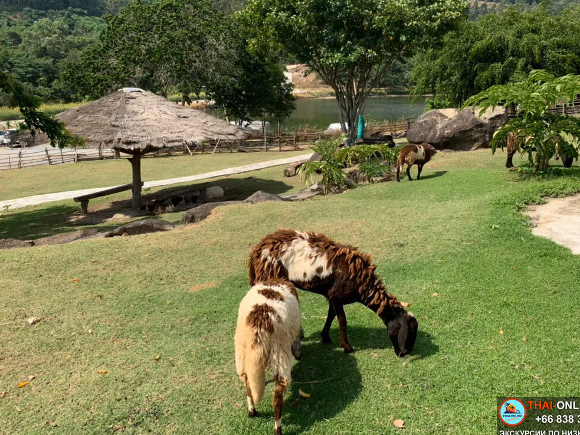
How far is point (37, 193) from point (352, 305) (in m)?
17.3

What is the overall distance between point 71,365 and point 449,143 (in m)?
16.2

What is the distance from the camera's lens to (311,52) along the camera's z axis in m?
21.6

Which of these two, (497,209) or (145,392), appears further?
(497,209)

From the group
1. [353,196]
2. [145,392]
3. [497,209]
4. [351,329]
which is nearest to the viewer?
[145,392]

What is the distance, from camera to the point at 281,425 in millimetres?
4369

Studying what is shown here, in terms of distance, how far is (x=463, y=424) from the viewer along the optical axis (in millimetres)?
4246

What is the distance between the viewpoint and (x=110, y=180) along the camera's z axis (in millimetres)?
22366

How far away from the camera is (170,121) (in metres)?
16.7

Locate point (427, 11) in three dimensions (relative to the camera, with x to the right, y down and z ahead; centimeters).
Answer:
(546, -819, 1946)

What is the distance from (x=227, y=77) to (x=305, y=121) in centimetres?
2366

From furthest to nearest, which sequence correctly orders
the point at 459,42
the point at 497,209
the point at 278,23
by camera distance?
1. the point at 459,42
2. the point at 278,23
3. the point at 497,209

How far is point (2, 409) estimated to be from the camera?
5.02 meters

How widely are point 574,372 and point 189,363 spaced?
3910mm

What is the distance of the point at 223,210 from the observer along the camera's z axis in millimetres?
12206

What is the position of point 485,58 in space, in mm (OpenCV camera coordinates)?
(10798, -8782, 27050)

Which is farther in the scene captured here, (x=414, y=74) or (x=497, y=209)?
(x=414, y=74)

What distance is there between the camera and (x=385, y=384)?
493cm

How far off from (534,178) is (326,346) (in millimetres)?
8411

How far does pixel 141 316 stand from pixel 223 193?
11.5m

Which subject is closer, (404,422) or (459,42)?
(404,422)

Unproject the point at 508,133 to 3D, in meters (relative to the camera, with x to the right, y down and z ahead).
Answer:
(5.59, -2.14, 12.52)

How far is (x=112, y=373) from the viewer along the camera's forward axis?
18.0 ft
